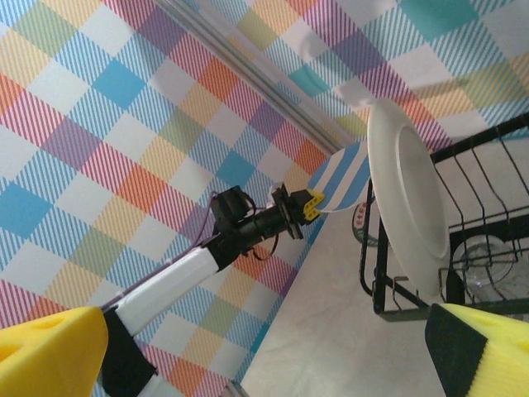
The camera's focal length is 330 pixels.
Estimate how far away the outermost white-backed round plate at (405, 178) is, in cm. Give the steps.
True size ≈ 18.5 cm
Edge pixels: (387, 100), (430, 295)
Apparent size = √((430 − 387)² + (295 − 100)²) = 200 px
Distance = focal length × true size ÷ apparent size = 330 × 18.5 ÷ 200 = 30.5 cm
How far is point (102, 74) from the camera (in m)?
0.738
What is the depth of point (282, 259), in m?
0.946
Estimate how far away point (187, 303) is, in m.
0.820
